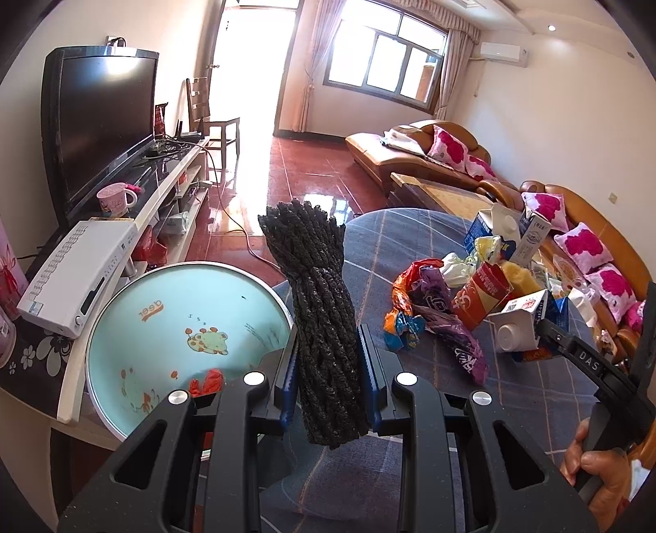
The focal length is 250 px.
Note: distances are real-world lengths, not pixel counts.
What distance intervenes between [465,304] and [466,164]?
2.745m

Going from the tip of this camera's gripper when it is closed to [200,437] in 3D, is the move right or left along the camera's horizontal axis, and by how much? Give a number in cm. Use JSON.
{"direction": "left", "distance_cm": 3.9}

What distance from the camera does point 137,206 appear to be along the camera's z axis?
617 millimetres

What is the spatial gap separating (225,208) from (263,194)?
341 millimetres

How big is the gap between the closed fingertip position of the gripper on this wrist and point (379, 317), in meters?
0.136

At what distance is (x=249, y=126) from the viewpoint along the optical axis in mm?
2944

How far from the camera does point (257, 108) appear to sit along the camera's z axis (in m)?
2.812

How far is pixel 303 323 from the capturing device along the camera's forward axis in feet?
0.338

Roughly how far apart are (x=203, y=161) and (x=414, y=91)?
351.0 centimetres

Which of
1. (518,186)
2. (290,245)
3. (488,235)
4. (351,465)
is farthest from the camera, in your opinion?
(518,186)

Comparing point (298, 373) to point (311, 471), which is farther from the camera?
point (311, 471)

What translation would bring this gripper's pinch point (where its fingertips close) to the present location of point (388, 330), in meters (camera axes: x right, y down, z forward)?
(0.057, 0.023, 0.100)

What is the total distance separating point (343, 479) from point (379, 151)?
227.2 cm

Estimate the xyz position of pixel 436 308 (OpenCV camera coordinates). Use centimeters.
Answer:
(11.8, 4.2, 25.7)

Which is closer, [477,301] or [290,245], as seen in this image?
[290,245]

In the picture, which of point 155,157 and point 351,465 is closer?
point 351,465

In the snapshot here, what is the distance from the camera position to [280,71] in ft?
8.296

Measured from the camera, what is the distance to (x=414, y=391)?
0.068m

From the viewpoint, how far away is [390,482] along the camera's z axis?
0.129m

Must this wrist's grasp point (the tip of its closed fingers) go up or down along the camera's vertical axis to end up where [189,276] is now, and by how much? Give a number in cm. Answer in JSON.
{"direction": "up", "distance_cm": 2.6}

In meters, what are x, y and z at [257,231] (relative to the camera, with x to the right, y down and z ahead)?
(-0.410, -0.224, 1.427)

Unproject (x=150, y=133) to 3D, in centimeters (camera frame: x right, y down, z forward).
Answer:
(-85.5, -65.4, 86.1)

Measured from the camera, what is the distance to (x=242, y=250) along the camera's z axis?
1.274 m

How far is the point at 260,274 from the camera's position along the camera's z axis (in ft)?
3.839

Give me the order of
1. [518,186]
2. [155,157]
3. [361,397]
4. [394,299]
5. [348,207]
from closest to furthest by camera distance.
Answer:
1. [361,397]
2. [394,299]
3. [155,157]
4. [348,207]
5. [518,186]

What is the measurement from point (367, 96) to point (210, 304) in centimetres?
376.6

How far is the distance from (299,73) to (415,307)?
11.580 feet
